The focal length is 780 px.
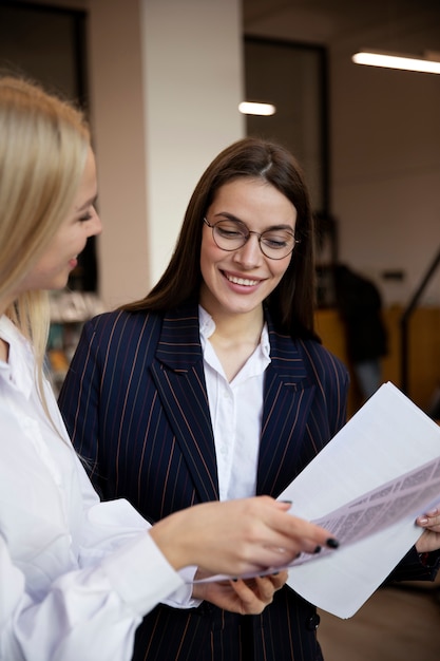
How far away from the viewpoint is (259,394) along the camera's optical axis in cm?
159

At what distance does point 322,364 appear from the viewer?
65.1 inches

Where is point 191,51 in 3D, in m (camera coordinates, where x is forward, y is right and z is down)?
(4.88, -0.18, -1.75)

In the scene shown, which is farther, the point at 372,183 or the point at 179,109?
the point at 372,183

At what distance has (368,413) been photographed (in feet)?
4.35

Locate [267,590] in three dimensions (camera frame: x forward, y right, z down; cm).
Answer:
(111, 7, 37)

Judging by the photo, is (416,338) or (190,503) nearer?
(190,503)

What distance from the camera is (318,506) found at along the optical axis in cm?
128

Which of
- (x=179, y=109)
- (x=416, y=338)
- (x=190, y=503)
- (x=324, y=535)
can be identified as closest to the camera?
(x=324, y=535)

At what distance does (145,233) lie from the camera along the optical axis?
4.84 m

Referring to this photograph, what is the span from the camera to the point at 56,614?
894 mm

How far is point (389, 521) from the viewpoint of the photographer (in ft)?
3.06

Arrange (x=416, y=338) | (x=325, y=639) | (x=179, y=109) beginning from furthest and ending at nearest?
1. (x=416, y=338)
2. (x=179, y=109)
3. (x=325, y=639)

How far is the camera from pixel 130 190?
4918mm

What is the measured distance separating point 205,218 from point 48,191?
0.69 m

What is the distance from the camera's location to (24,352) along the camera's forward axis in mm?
1148

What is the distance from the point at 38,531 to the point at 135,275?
13.4 ft

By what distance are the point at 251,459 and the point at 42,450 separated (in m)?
0.56

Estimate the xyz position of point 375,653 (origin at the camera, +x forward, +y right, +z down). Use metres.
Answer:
(3.31, 0.66, 1.37)

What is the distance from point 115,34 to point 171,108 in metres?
0.61

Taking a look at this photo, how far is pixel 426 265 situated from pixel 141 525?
25.9 ft

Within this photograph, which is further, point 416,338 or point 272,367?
point 416,338

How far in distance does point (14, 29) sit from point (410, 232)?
4670mm
